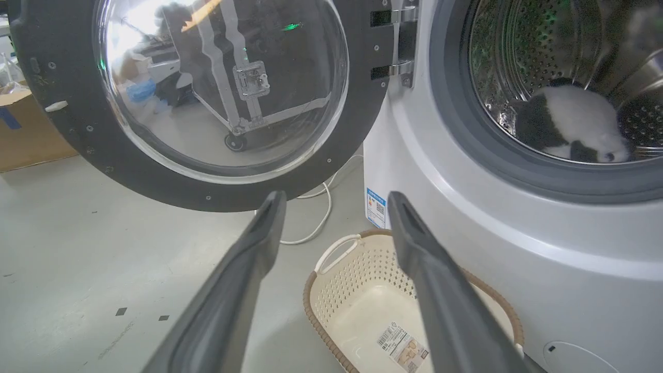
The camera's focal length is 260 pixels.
**How far is it from the spot at (275,348) over to the door at (67,129) (centimeters)? Round it. Number only.**
49

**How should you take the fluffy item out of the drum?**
Grip its soft body gently and draw it straight out through the opening without catching it on the rim.

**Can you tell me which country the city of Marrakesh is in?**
Marrakesh is in Morocco.

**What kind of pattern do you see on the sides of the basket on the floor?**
Rows of small holes

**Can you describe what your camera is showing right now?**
My gripper is above a cream basket on the floor, beside an open front-loading washing machine with a black and white plush item in its drum.

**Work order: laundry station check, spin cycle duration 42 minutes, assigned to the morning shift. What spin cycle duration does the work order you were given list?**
42 minutes

